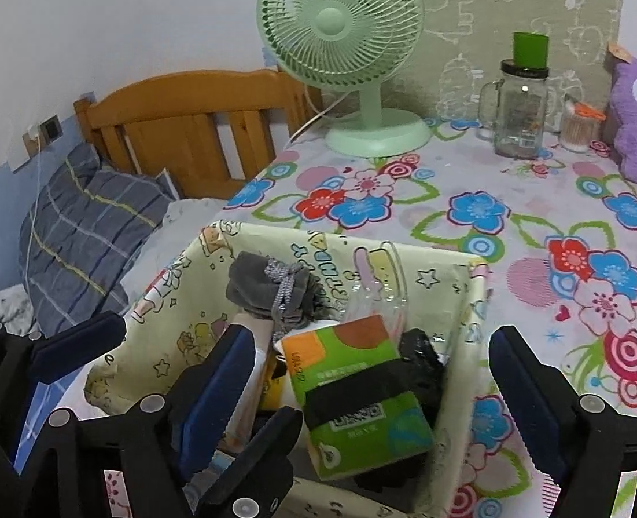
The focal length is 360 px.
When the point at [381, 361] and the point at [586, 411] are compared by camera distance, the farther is the point at [381, 361].
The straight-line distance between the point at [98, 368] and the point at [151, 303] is 5.7 centimeters.
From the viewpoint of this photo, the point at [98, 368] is 17.2 centimeters away.
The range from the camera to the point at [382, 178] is 46.1 centimeters.
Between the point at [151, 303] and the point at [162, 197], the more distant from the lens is the point at [162, 197].
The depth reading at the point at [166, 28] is 69.0 centimeters.
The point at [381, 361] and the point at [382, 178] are 34.3 centimeters apart.
